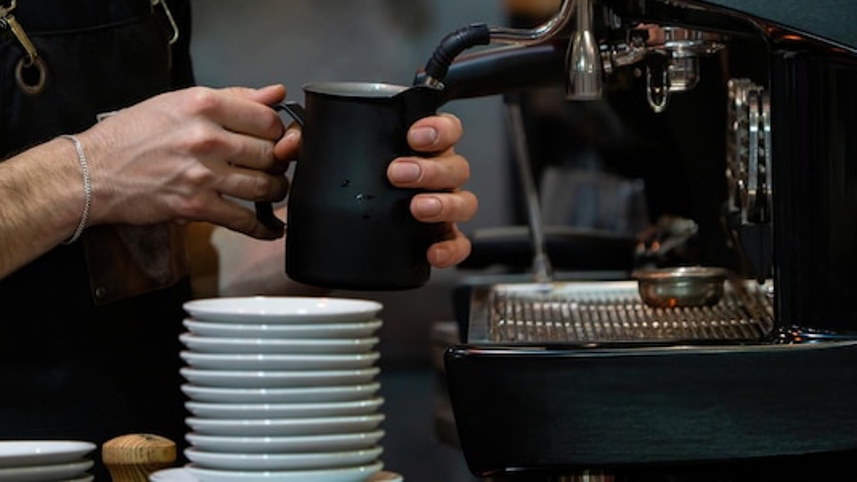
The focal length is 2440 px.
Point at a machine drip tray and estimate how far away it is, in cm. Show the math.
Location: (612, 314)
Edge pixels: (471, 314), (772, 317)
Size in the image = sqrt((772 - 471)^2 + (317 - 314)^2) = 301 px
Physical size ≈ 18.7 cm
Depth = focal length * physical size / size in the image = 2440 * 18.7 / 301 = 151.6 cm
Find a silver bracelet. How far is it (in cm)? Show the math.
Location: (85, 188)
Edge pixels: (77, 137), (81, 235)
Size in the image = sqrt((81 - 77)^2 + (235 - 137)^2) = 98 px
Physical size ≈ 6.1 cm
Depth = focal length * physical size / size in the image = 2440 * 6.1 / 98 = 151.9 cm
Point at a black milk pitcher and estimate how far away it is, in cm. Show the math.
Location: (357, 188)
Edge pixels: (355, 290), (358, 82)
Size in the image = sqrt((358 - 355)^2 + (290 - 82)^2) = 208 px
Physical size ≈ 11.8 cm
Depth = focal length * physical size / size in the image = 2440 * 11.8 / 208 = 138.4 cm
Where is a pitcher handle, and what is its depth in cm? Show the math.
Location: (267, 206)
Edge pixels: (267, 227), (294, 102)
Size in the image = sqrt((294 - 267)^2 + (227 - 102)^2) = 128 px
Physical size ≈ 8.2 cm
Depth = focal length * physical size / size in the image = 2440 * 8.2 / 128 = 156.3 cm
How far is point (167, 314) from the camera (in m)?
1.710
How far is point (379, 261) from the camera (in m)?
1.388
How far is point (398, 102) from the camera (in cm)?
138.2
